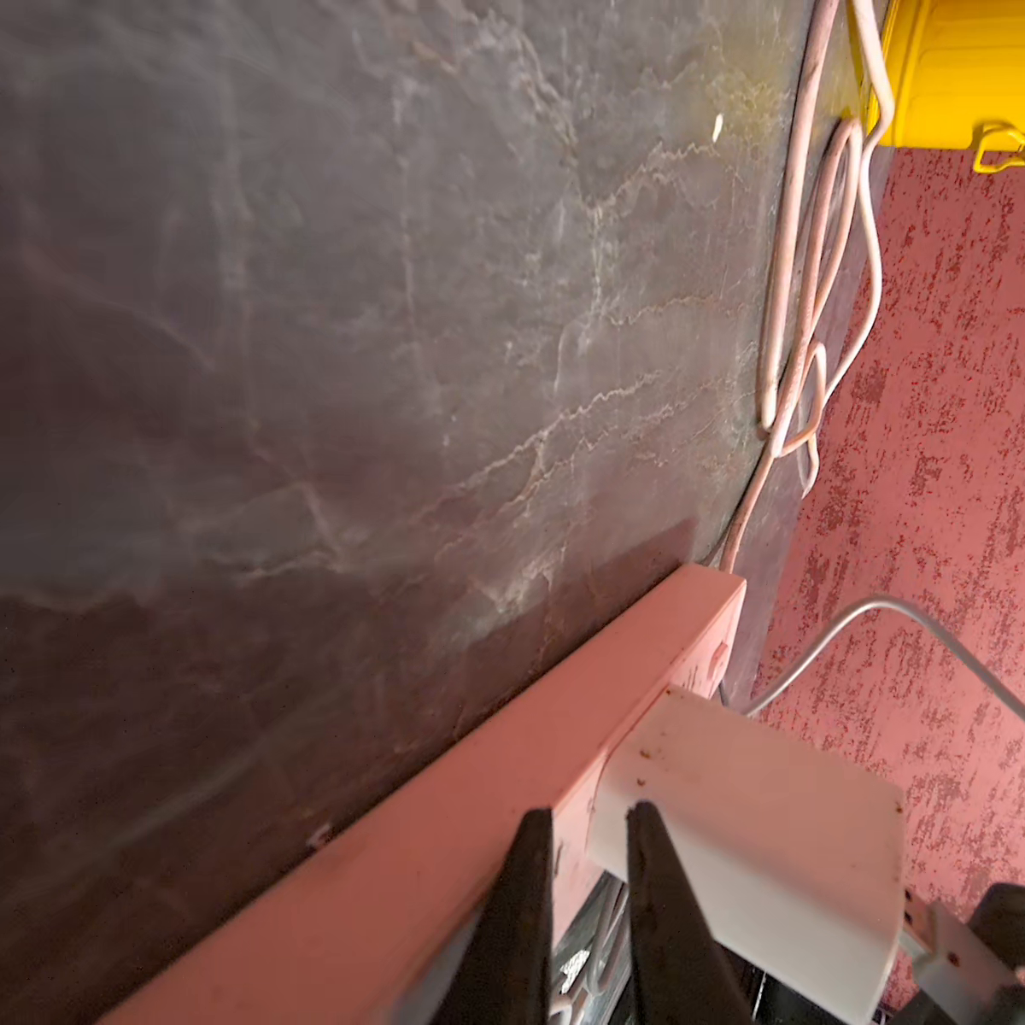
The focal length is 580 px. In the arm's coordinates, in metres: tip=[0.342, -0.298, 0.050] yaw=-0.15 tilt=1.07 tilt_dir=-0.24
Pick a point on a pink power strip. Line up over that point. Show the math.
Pink power strip: at (486, 754)
Going straight down, the gripper lands at: (483, 773)
Error right in the picture ≈ 0.006 m
Error up in the picture ≈ -0.005 m, after correcting for the viewing angle (in raw pixels, the point is above the landing spot)
Picture right, in the arm's axes = (cos(yaw), sin(yaw)) = (cos(-0.15), sin(-0.15)) = (0.989, -0.149)
Picture up, in the arm's axes = (-sin(yaw), cos(yaw)) = (0.149, 0.989)
Move = error right × picture right + error up × picture up = 0.006 × (0.989, -0.149) + (-0.005) × (0.149, 0.989) = (0.005, -0.006) m
New position = tip + move = (0.342, -0.298) + (0.005, -0.006) = (0.347, -0.304) m
Distance to move = √(0.005² + (-0.006)²) = 0.008 m
Already lined up (within 0.02 m)? 0.008 < 0.02, so yes
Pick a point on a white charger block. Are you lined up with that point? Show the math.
White charger block: at (755, 842)
Going straight down, the gripper lands at: (483, 773)
Error right in the picture ≈ 0.019 m
Error up in the picture ≈ -0.013 m
Picture right, in the arm's axes = (cos(yaw), sin(yaw)) = (cos(-0.15), sin(-0.15)) = (0.989, -0.149)
Picture up, in the arm's axes = (-sin(yaw), cos(yaw)) = (0.149, 0.989)
Move = error right × picture right + error up × picture up = 0.019 × (0.989, -0.149) + (-0.013) × (0.149, 0.989) = (0.017, -0.016) m
New position = tip + move = (0.342, -0.298) + (0.017, -0.016) = (0.359, -0.314) m
Distance to move = √(0.017² + (-0.016)²) = 0.023 m
Lined up (within 0.02 m)? 0.023 ≥ 0.02, so no
